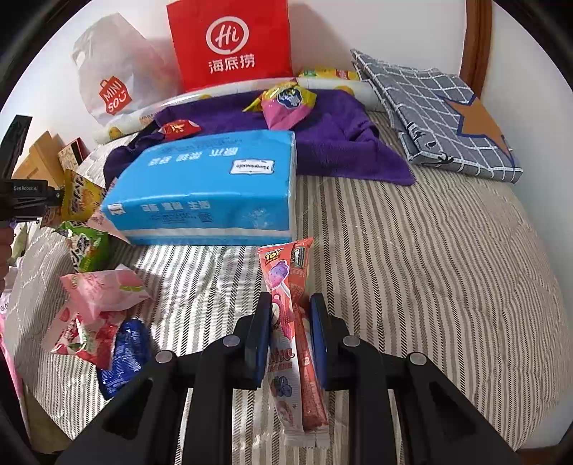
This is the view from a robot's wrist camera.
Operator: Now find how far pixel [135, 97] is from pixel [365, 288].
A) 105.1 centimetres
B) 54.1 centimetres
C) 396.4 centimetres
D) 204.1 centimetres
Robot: B
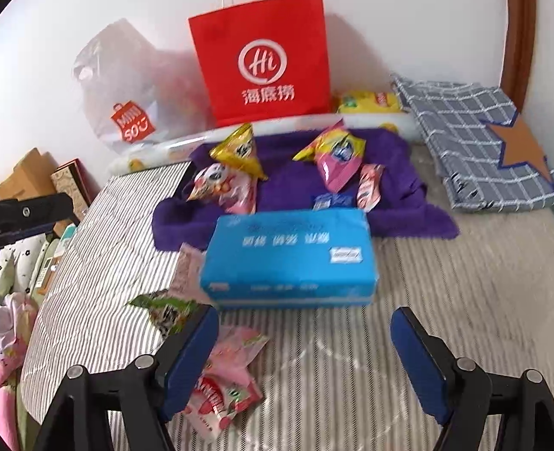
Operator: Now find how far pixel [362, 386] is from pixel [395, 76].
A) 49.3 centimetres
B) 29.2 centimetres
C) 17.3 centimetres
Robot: A
